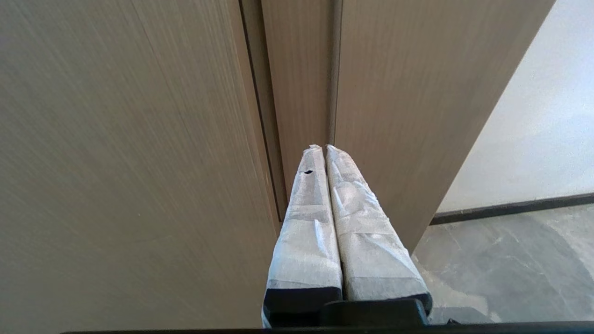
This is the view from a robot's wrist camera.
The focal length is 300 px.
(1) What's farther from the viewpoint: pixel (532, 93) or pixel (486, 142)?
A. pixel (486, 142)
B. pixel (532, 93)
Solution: A
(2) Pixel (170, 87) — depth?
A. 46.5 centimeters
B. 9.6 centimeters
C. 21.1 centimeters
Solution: C
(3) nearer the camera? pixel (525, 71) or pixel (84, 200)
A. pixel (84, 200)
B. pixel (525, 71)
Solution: A
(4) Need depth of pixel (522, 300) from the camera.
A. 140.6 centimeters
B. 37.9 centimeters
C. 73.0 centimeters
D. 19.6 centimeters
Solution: C
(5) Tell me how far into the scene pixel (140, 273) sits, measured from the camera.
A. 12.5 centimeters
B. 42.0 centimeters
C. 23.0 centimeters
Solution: B
